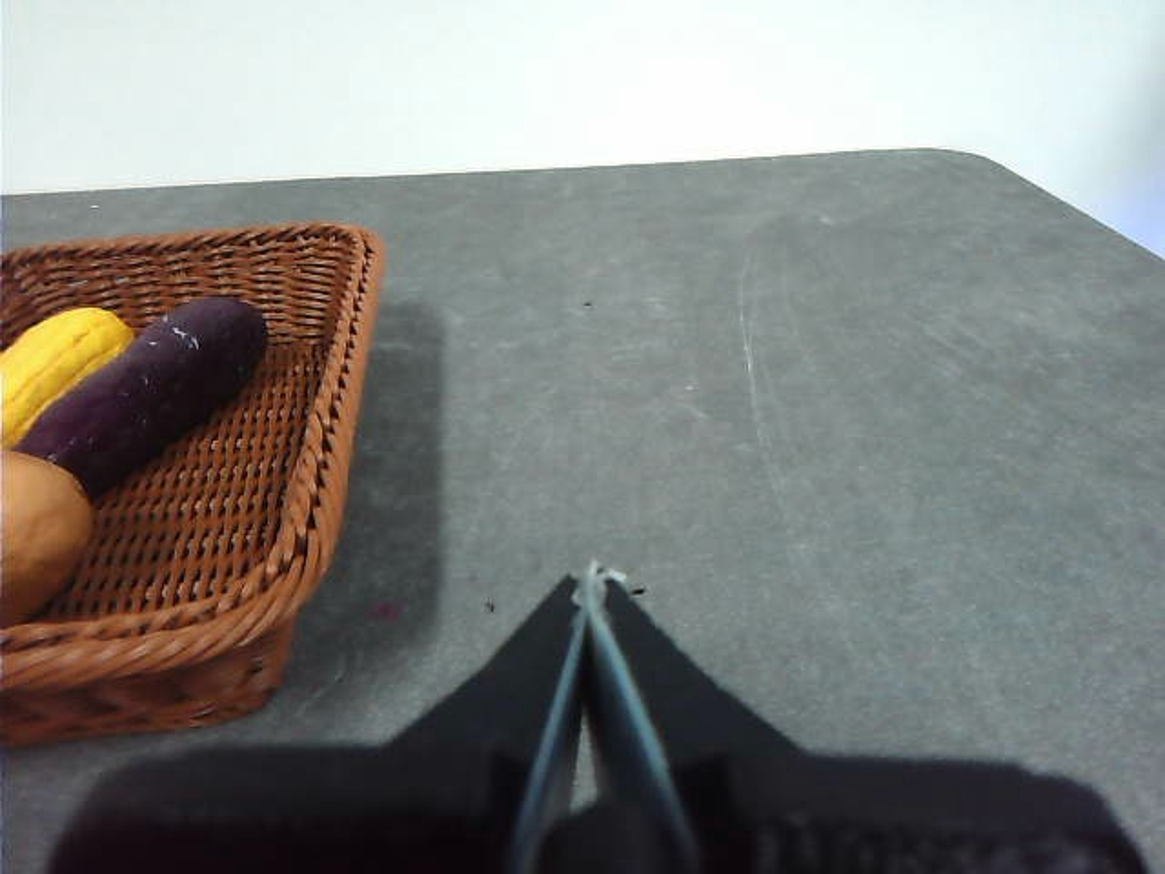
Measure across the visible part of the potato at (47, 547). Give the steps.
Actual span ≈ 4.2 cm
Endpoints: (47, 463), (47, 603)
Span in pixels = 603 - 463 = 140 px
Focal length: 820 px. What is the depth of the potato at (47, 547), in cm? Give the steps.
Distance from the camera = focal length · actual span / span in pixels = 820 · 4.2 / 140 = 24.6 cm
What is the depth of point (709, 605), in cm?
28.7
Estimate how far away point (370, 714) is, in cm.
25.1
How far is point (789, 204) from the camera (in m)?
0.627
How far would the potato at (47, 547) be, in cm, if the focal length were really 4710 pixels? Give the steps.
Distance from the camera = focal length · actual span / span in pixels = 4710 · 4.2 / 140 = 141.3 cm
